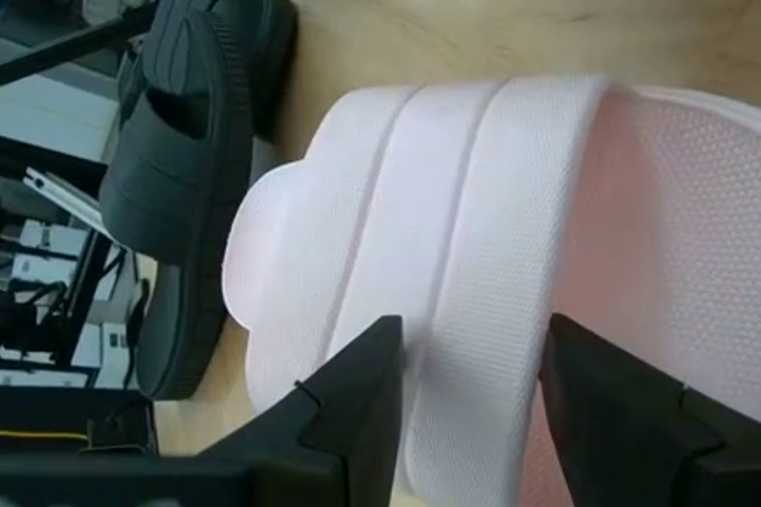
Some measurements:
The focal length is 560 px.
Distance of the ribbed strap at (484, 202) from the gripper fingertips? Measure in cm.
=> 2.6
